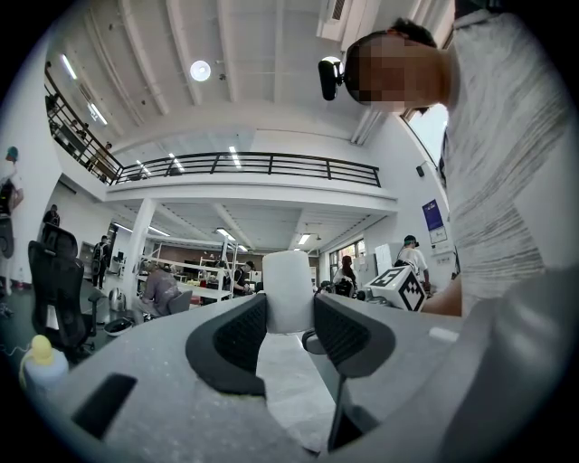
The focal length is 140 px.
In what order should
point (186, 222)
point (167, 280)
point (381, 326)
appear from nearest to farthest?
point (381, 326), point (167, 280), point (186, 222)

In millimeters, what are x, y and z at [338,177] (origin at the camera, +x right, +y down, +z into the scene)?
(1093, -1156, 2916)

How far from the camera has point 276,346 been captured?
62.2 cm

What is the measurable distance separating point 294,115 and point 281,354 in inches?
180.52

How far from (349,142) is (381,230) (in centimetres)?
271.5

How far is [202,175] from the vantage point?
90.63 inches

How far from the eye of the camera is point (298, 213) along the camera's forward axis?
134.91 inches

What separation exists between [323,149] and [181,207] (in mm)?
4094

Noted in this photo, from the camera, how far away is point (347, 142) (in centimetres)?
349.8

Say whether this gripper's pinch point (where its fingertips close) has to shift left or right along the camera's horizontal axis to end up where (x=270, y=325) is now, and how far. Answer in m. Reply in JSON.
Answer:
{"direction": "left", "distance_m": 0.025}

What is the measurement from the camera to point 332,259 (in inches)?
220.14

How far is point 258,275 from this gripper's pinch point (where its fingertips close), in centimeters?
669.1

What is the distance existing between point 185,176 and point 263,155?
1.73 meters

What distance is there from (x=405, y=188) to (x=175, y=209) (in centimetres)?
571.9

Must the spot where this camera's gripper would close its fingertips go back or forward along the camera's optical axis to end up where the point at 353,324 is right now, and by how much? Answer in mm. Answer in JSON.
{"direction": "back", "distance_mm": 53}

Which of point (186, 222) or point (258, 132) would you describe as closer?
point (258, 132)

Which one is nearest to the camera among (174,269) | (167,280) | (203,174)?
(167,280)

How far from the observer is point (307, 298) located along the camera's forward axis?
0.10m

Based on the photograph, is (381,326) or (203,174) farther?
(203,174)

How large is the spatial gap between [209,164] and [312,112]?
120.49 inches

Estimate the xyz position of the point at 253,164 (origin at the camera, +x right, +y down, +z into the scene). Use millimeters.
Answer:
(-817, -1416, 2791)

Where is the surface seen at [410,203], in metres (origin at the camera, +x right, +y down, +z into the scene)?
(2.357, -0.481, 2.171)

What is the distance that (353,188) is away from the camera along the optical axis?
2.56 metres

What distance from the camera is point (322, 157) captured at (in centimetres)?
298.6

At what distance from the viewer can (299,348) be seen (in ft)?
2.01

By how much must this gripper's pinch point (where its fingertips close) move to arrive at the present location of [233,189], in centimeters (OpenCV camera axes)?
(-105.0, -76.4, 223.0)

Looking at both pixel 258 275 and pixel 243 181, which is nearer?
pixel 243 181
